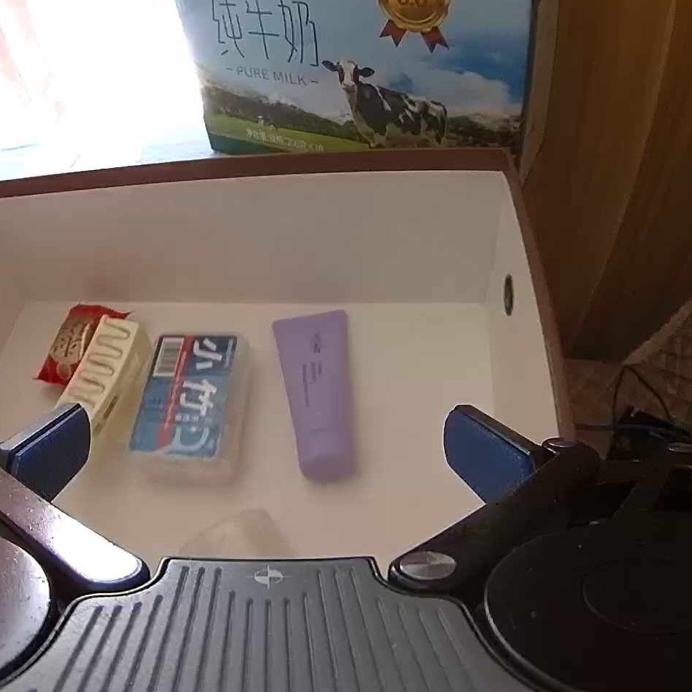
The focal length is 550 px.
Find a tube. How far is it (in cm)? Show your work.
Location: (315, 382)
Opposite edges: (289, 404), (352, 394)
Span in the image = √((352 − 289)² + (404 − 394)²) = 64 px
Physical span ≈ 3.4 cm
Distance = focal length × physical span ÷ span in the image = 550 × 3.4 ÷ 64 = 29.2 cm
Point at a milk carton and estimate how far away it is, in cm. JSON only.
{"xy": [357, 43], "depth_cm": 32.8}
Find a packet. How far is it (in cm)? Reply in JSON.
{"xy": [192, 404], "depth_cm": 28.1}
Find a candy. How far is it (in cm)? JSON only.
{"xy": [72, 343], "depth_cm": 32.6}
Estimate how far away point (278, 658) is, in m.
0.04
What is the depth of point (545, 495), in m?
0.07
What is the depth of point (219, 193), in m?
0.29
